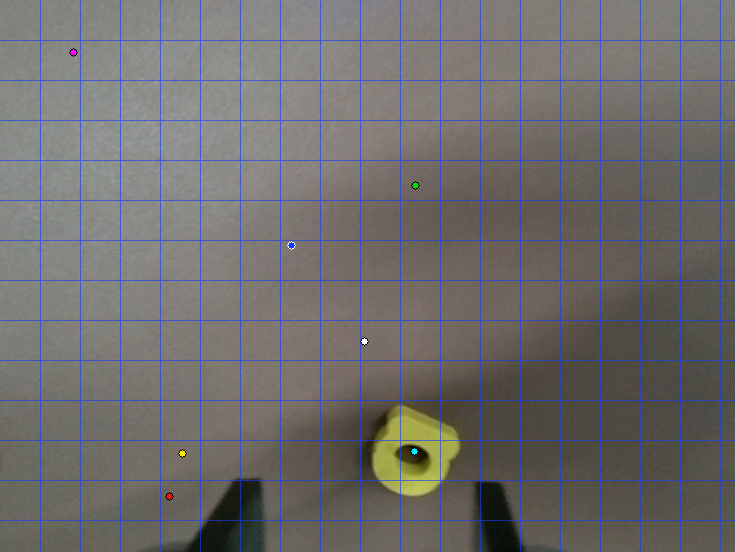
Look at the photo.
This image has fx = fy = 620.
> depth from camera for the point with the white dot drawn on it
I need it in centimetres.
19.6 cm
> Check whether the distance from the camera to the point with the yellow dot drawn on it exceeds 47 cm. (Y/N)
N
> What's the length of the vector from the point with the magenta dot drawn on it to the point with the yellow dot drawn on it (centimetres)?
12.5 cm
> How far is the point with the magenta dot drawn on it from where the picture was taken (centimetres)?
18.4 cm
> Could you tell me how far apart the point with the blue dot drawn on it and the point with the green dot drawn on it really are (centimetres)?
4.2 cm
